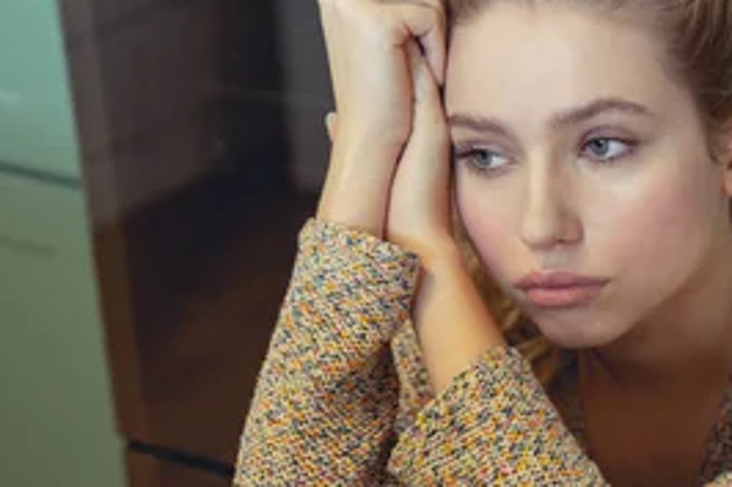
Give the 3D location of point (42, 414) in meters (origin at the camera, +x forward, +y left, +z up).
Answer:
(1.90, 0.27, -0.14)

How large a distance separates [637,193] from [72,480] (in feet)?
2.52

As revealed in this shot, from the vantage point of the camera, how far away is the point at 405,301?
131 cm

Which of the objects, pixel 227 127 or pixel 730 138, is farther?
pixel 227 127

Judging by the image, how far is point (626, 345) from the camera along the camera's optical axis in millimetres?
1444

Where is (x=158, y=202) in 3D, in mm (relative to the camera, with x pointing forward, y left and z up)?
(1721, 156, 31)

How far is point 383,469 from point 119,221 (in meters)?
0.48

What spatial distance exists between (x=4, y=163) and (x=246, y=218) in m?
0.25

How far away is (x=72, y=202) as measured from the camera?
5.83ft

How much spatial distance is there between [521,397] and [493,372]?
0.07 ft

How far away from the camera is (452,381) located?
50.2 inches

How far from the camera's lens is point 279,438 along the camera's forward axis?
1328 millimetres

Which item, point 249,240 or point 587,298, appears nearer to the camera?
point 587,298

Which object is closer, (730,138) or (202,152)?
(730,138)

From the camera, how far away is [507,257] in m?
1.32

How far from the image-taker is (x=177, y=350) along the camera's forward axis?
1.77m

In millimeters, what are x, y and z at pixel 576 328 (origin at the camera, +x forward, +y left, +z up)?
(1318, -122, -49)

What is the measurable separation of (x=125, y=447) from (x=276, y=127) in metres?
0.37

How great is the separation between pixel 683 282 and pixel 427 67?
196mm

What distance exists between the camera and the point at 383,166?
1.34m

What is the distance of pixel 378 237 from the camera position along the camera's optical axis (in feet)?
4.37
